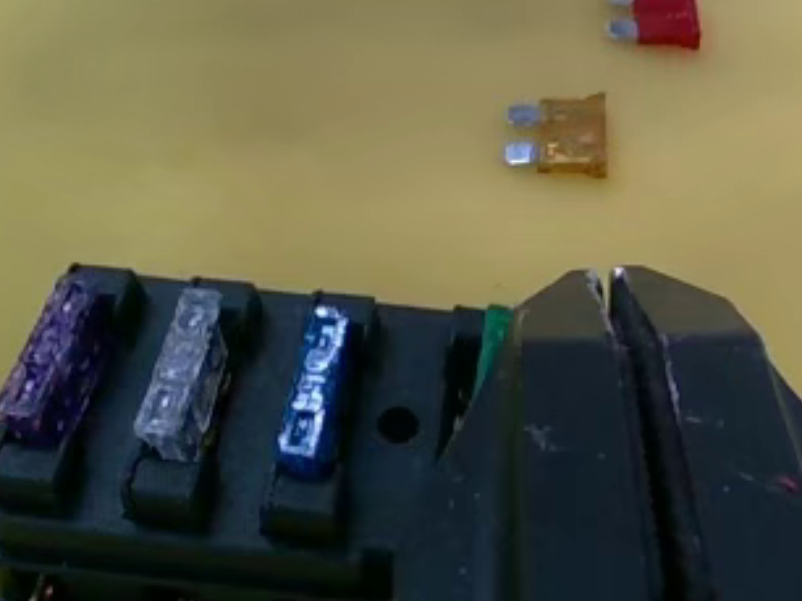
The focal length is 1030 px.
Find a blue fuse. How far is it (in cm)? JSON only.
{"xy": [307, 450], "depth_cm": 10.9}
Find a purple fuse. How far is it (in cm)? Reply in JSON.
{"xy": [56, 371], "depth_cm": 11.5}
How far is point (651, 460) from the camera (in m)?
0.07
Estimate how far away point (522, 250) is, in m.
0.17
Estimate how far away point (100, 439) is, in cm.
11.7
